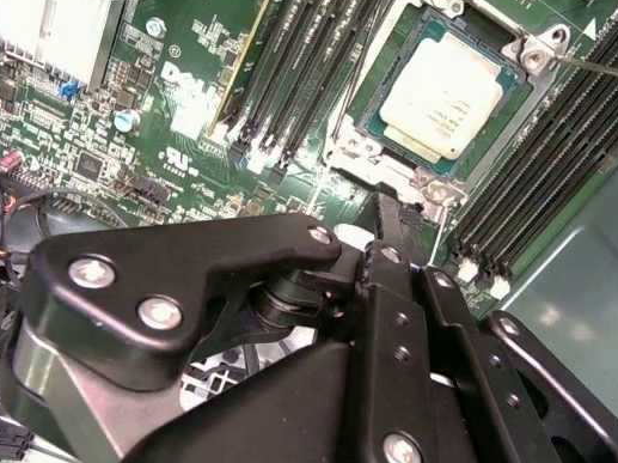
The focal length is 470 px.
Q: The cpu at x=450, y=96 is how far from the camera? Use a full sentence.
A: The range from the camera to the cpu at x=450, y=96 is 20.2 centimeters.
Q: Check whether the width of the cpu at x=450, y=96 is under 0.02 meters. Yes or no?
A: no
